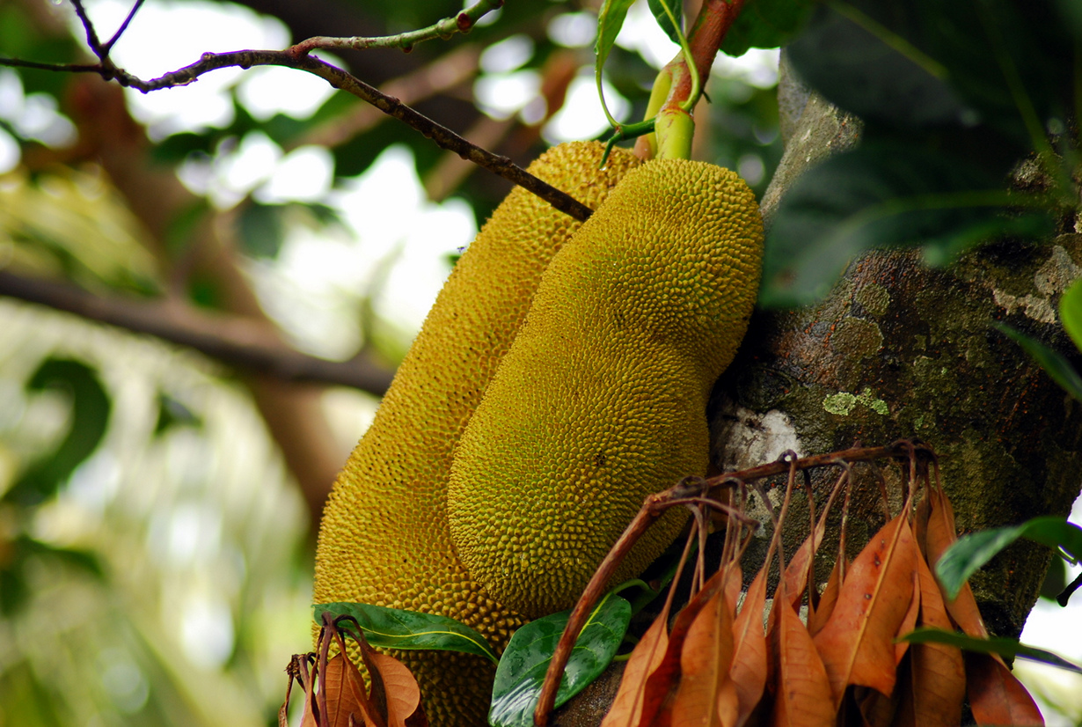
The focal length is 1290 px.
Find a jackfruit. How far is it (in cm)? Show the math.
Pixel: (607, 386)
Edge pixels: (500, 600), (718, 169)
Size in pixels = √((718 - 500)² + (600 - 169)²) = 483 px
Physical size ≈ 39.1 cm
Distance from the camera = focal length × physical size / size in pixels = 1290 × 39.1 / 483 = 104.4 cm
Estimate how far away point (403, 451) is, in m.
1.15
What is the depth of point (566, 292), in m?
1.07
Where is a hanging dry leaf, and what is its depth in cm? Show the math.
Pixel: (869, 613)
Edge pixels: (837, 708), (903, 513)
Size in pixels = √((903 - 837)² + (708 - 513)²) = 206 px
Physical size ≈ 13.1 cm
Distance from the camera = focal length × physical size / size in pixels = 1290 × 13.1 / 206 = 82.0 cm
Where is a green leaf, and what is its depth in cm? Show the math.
Pixel: (883, 216)
Edge pixels: (766, 244), (1043, 201)
Size in pixels = √((1043 - 766)² + (244 - 201)²) = 280 px
Physical size ≈ 15.7 cm
Distance from the camera = focal length × physical size / size in pixels = 1290 × 15.7 / 280 = 72.3 cm
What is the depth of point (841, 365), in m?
1.02
